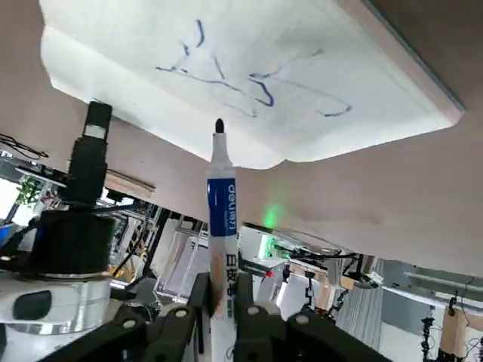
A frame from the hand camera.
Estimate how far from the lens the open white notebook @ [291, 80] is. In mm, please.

162

